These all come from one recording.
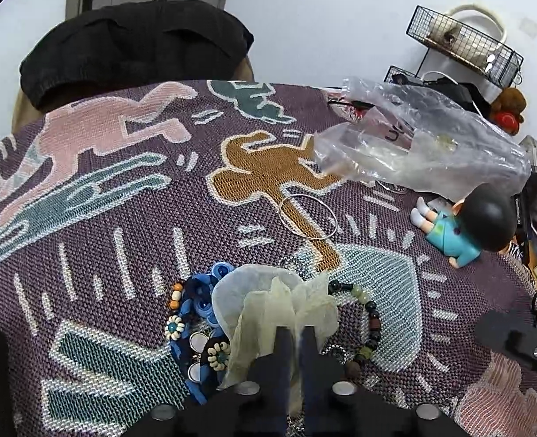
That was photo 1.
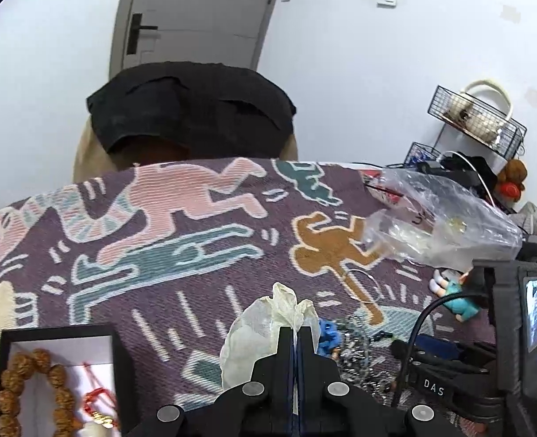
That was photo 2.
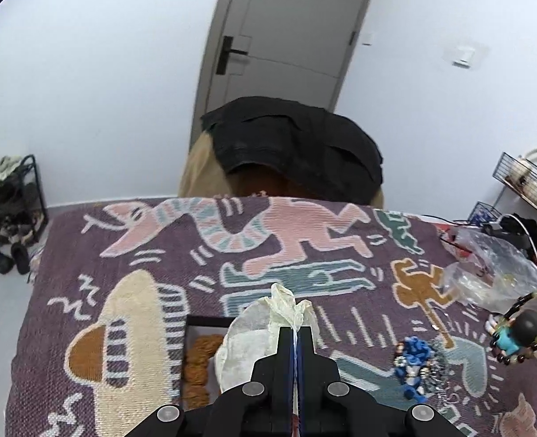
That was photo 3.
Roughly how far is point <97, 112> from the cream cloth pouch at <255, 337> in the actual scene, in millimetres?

approx 1633 millimetres

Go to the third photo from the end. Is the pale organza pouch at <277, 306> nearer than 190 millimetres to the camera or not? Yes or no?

yes

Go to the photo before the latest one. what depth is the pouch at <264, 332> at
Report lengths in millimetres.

Around 126 millimetres.

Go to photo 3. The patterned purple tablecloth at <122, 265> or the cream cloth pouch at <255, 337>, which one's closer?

The cream cloth pouch, it seems.

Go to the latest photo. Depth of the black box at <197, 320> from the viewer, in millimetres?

Roughly 212 millimetres.

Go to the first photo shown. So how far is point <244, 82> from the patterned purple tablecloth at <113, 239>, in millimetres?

Close to 299 millimetres.

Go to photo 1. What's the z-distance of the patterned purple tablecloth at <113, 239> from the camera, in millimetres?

I'd estimate 177 millimetres.

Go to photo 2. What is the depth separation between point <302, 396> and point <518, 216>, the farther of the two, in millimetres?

Just about 358 millimetres.

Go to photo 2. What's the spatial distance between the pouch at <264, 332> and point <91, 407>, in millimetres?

155 millimetres or so.

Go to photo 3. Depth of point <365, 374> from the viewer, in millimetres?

Somewhere near 244 millimetres.

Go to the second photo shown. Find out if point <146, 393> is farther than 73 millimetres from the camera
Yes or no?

yes

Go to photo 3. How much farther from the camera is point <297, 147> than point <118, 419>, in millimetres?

Point <297, 147> sits 489 millimetres further back.

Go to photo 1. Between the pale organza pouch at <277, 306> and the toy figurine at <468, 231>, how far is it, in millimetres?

I'd say 189 millimetres.

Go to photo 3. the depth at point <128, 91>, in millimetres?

It's about 1259 millimetres away.

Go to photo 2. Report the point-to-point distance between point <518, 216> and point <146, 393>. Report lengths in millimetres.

My estimate is 732 millimetres.

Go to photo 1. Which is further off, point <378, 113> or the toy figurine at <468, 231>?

Point <378, 113>, it's more distant.

